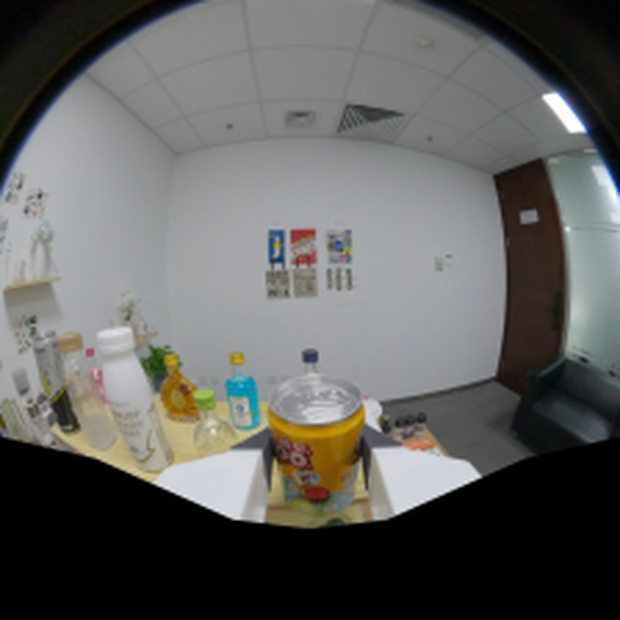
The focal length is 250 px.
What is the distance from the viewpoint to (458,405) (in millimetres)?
1966

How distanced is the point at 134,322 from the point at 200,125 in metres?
1.628

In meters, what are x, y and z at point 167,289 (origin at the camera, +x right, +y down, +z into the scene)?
(-1.279, -0.202, 1.898)

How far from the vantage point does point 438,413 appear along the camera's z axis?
1889 millimetres

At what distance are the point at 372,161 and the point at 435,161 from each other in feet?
2.466

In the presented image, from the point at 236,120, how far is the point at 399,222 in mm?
1670

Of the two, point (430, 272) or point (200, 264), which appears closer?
point (200, 264)

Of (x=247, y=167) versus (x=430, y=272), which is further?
(x=430, y=272)

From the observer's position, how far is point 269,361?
80.30 inches

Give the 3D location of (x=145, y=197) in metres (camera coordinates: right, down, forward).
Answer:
(-1.296, -0.897, 1.405)

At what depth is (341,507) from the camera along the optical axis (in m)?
0.112

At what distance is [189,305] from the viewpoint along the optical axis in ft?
6.336

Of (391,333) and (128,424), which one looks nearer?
(128,424)

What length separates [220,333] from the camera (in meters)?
1.981

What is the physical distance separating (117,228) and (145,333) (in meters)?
0.760

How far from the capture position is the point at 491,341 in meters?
2.185

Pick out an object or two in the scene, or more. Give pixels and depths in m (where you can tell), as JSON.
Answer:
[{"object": "dark-capped bottle", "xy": [311, 363]}, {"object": "orange-yellow can", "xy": [316, 447], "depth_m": 0.093}, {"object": "small blue-labelled bottle", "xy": [242, 394], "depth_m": 0.263}, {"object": "tabletop", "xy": [186, 449], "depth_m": 0.218}, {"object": "yellow-orange container", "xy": [178, 391], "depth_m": 0.272}, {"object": "tall white bottle", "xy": [128, 394], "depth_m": 0.156}]

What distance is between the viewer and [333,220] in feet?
6.284
